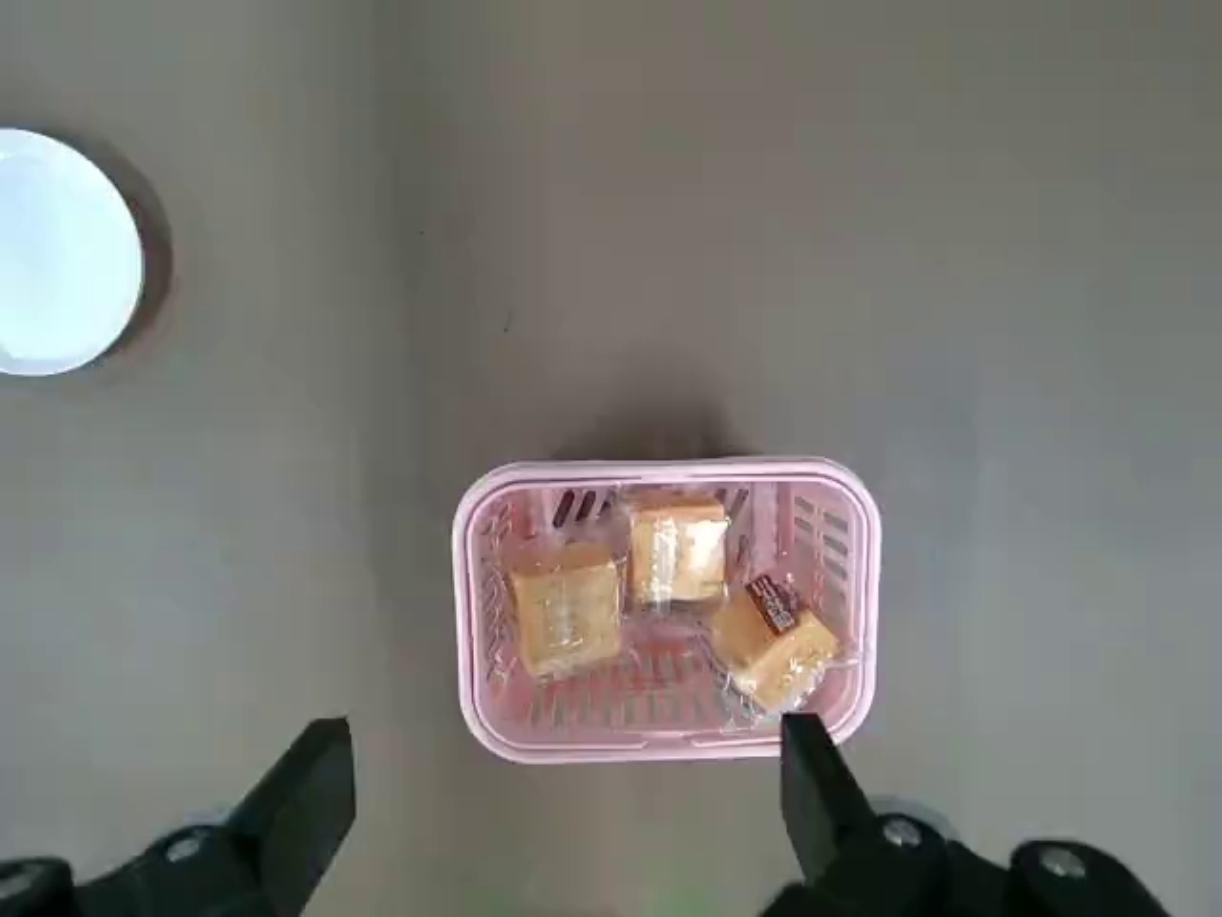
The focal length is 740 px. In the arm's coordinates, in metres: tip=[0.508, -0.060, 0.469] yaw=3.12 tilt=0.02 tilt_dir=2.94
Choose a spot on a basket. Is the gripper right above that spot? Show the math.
Basket: at (646, 707)
Going straight down, the gripper lands at: (591, 489)
Offset right in the image ≈ 0.037 m
Offset up in the image ≈ -0.168 m
Image right, in the arm's axes = (cos(yaw), sin(yaw)) = (cos(3.12), sin(3.12)) = (-1.000, 0.022)
Image up, in the arm's axes = (-sin(yaw), cos(yaw)) = (-0.022, -1.000)
Move = offset right × image right + offset up × image up = 0.037 × (-1.000, 0.022) + (-0.168) × (-0.022, -1.000) = (-0.033, 0.169) m
New position = tip + move = (0.508, -0.060) + (-0.033, 0.169) = (0.475, 0.109) m
Length of the move = √((-0.033)² + 0.169²) = 0.172 m
Lined up (within 0.02 m)? 0.172 ≥ 0.02, so no
